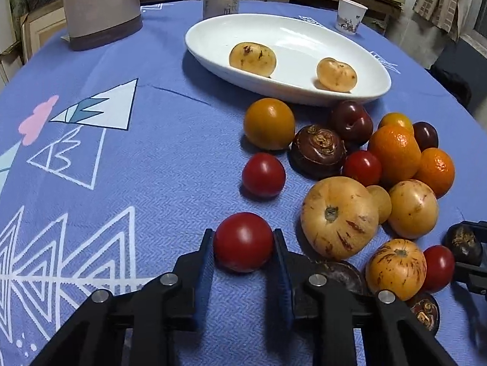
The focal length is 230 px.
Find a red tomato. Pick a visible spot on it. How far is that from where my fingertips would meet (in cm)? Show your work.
Where the fingertips would meet: pixel (243, 237), depth ~ 13.1 cm
Red tomato: pixel (243, 236), depth ~ 10.7 cm
Ahead = object depth - fingertip depth = 10.7 - 13.1 = -2.4 cm
Right of the fingertips ~ 0.0 cm
Down from the fingertips ~ -0.7 cm
Total distance = sqrt(ahead**2 + right**2 + down**2) = sqrt((-2.4)**2 + 0.0**2 + (-0.7)**2) = 2.5 cm
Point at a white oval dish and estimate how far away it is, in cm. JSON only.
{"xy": [298, 43], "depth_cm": 31.6}
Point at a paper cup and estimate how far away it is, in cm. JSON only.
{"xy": [351, 12], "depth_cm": 39.3}
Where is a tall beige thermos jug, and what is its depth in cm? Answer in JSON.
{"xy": [99, 19], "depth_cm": 27.5}
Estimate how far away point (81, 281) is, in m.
0.103
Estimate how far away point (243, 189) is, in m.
0.154
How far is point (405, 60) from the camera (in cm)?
39.6
